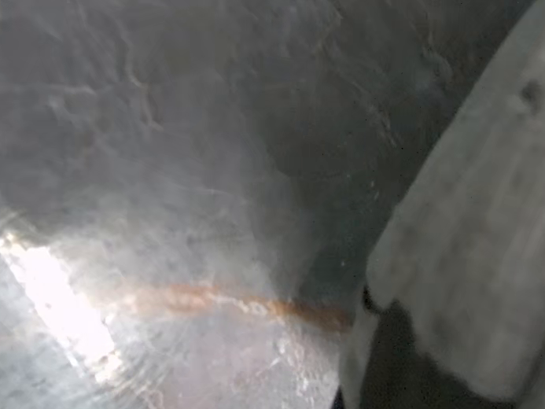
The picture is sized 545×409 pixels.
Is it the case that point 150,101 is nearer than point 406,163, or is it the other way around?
point 150,101

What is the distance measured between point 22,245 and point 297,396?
7.9 centimetres

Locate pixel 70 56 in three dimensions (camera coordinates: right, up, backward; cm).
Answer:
(-3.2, 2.3, -9.4)

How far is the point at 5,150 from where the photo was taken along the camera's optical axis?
99mm

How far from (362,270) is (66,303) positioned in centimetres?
6.4

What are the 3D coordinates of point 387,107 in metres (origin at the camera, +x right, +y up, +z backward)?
(0.026, 0.020, -0.115)

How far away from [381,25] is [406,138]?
28 mm

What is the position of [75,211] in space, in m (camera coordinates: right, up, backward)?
(-0.034, 0.000, -0.108)

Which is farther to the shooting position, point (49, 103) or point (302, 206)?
point (302, 206)

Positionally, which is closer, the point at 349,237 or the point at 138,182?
the point at 138,182

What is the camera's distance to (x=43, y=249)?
11.0 cm

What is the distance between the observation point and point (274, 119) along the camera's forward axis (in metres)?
0.11

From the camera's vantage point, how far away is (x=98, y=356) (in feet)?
0.41

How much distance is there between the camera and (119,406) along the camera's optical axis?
134 mm

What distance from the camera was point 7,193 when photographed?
103 mm

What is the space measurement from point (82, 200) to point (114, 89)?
0.02 meters

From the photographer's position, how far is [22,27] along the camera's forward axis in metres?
0.09

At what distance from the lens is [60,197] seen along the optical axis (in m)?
0.11

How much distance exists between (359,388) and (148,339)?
0.06 metres

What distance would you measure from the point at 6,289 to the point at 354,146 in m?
0.07

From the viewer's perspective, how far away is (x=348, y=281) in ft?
0.45
